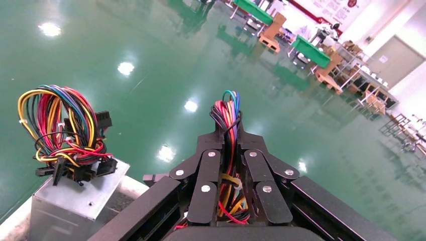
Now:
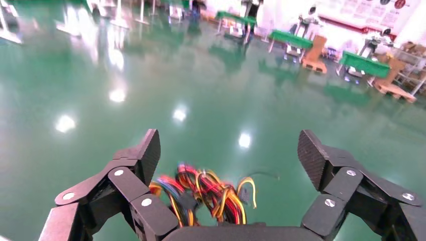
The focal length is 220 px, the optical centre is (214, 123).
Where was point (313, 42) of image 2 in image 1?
[273, 19]
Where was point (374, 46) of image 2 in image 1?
[323, 37]
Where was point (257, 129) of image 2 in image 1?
[206, 96]
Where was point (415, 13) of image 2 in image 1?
[361, 15]
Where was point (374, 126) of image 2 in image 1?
[307, 109]
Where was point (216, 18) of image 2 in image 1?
out of view
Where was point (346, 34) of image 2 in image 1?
[303, 19]
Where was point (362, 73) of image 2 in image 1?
[308, 59]
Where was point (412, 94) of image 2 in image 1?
[340, 87]
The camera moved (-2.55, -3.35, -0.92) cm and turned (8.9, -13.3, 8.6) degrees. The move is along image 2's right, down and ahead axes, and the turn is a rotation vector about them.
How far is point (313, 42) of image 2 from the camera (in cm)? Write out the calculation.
In image 1: (273, 19)
Lens distortion: small
Corrected for the turn = (273, 19) rotated by (-8.9, 13.3, -8.6) degrees = (312, 40)
Disparity in y = 40 - 42 = -2 px, too small to triangulate
Depth by eye: about 378.3 cm
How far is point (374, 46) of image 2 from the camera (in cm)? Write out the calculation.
In image 1: (323, 37)
Lens distortion: small
Corrected for the turn = (323, 37) rotated by (-8.9, 13.3, -8.6) degrees = (373, 45)
Disparity in x = 373 - 374 = -1 px, too small to triangulate
Depth by eye: about 397.7 cm
